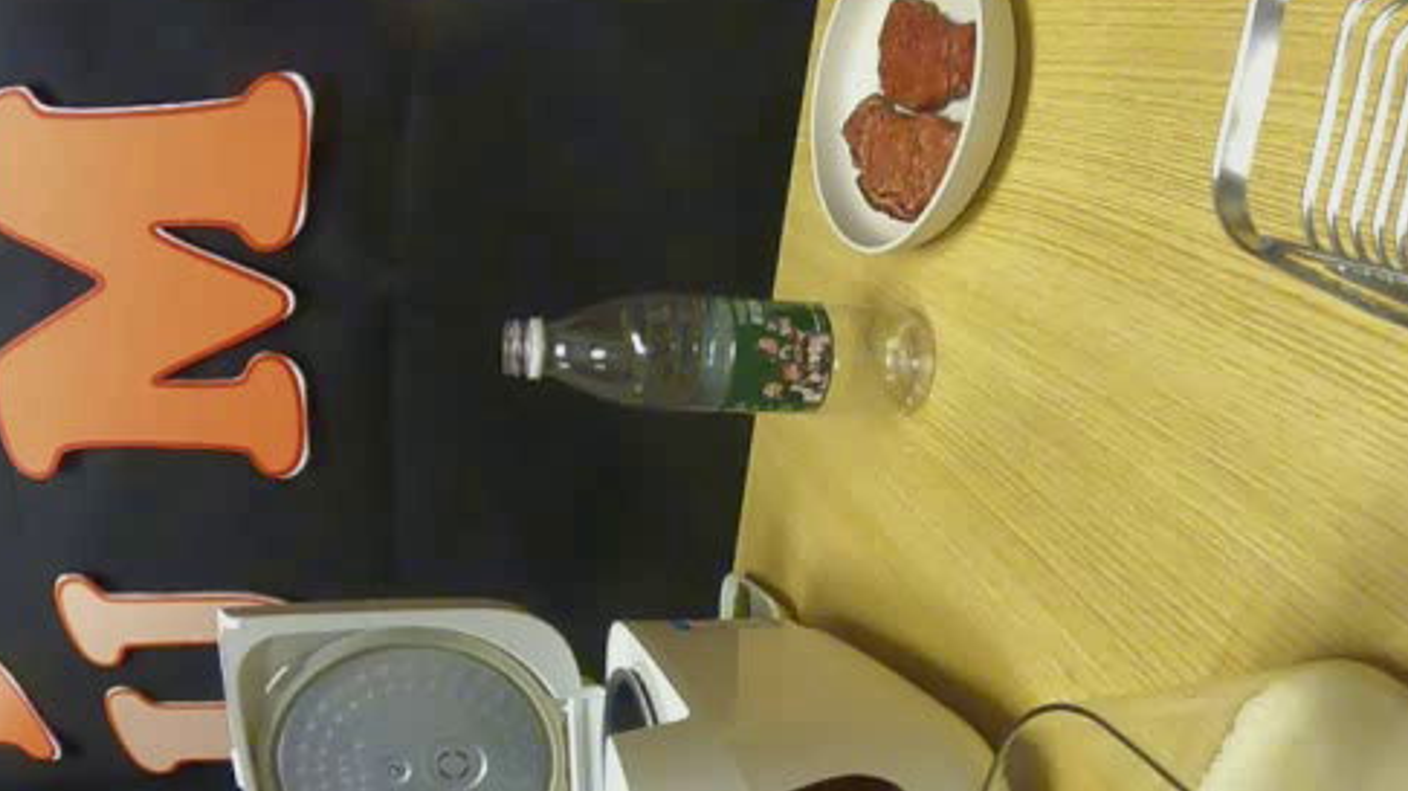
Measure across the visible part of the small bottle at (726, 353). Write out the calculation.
Real size ≈ 21.6 cm
Edges: (502, 347), (931, 360)
Size in pixels = √((931 - 502)² + (360 - 347)²) = 429 px
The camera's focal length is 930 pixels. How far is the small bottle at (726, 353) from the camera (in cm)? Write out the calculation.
Distance = focal length · real size / size in pixels = 930 · 21.6 / 429 = 46.8 cm
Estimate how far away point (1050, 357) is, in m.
0.39
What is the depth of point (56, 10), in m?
0.48
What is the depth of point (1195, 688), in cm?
29.7
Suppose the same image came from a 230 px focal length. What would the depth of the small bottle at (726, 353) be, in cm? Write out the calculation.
Distance = focal length · real size / size in pixels = 230 · 21.6 / 429 = 11.6 cm
